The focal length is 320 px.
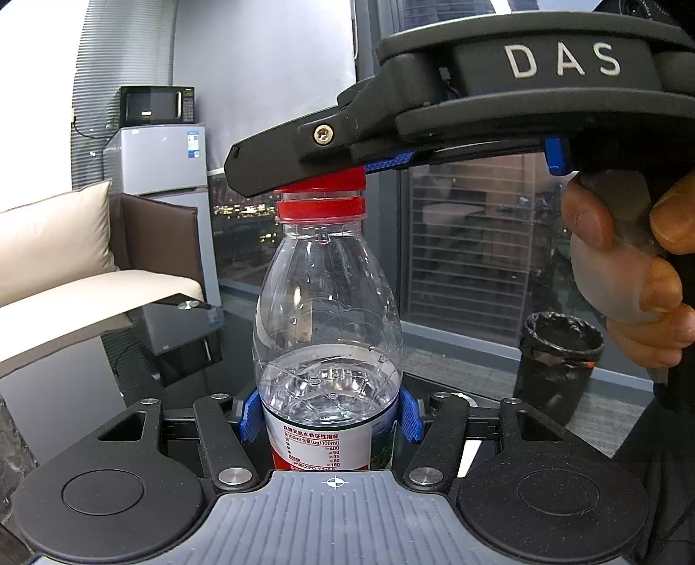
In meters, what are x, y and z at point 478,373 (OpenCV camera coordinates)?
(0.532, 0.270, 1.125)

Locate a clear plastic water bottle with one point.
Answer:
(328, 312)

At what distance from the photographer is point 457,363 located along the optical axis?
1.204 meters

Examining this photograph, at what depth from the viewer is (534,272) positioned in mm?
987

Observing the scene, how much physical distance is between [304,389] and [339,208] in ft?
0.205

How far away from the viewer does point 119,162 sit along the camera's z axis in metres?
1.224

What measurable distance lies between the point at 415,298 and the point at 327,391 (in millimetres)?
1240

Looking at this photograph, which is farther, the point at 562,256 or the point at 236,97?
the point at 236,97

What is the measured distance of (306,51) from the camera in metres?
1.073

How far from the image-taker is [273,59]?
3.892 ft

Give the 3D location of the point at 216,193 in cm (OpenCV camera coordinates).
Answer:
(-67.7, -61.0, 167.9)

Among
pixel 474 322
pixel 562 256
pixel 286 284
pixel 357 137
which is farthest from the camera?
pixel 474 322

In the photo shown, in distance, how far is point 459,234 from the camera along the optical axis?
1116 mm

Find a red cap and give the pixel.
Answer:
(324,184)

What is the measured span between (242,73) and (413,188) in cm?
108.4

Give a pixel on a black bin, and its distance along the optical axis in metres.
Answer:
(560,354), 0.620 metres

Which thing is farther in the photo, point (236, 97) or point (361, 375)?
point (236, 97)

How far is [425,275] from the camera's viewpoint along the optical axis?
1250mm

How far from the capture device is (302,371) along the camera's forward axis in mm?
110

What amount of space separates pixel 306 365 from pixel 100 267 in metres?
1.349
